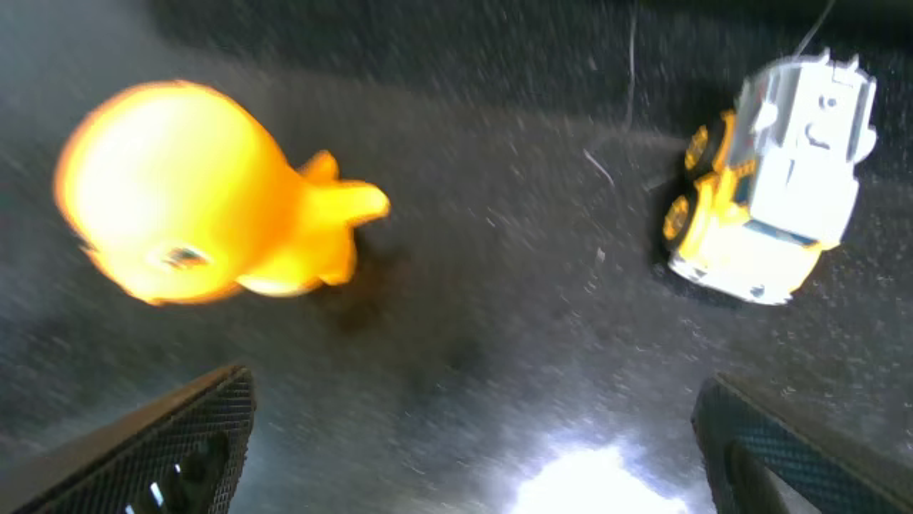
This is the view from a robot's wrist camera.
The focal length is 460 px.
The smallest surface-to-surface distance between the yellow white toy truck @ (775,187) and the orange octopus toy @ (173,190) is 14 cm.
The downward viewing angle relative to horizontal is 74 deg.
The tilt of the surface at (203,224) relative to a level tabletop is 55 deg.
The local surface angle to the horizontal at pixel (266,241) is 90 deg.
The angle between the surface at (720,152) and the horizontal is 79 deg.
